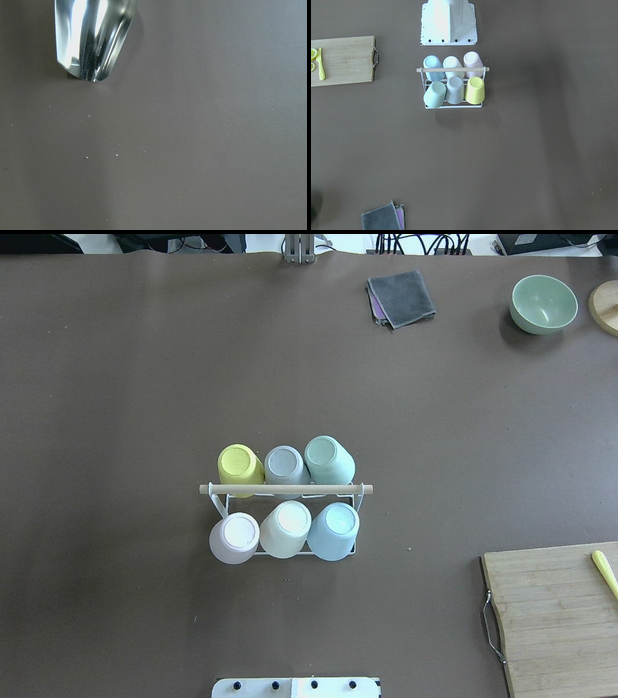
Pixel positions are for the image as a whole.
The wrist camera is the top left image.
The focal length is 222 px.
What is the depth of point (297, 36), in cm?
30.8
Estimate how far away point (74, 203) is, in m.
0.294
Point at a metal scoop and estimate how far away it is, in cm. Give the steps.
Position in the image: (94, 38)
Edges: (55, 40), (124, 40)
Size in the image = 124 - 55 = 69 px
True size: about 8.3 cm
Depth = focal length * true size / size in the image = 222 * 8.3 / 69 = 26.7 cm
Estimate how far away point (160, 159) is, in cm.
29.9
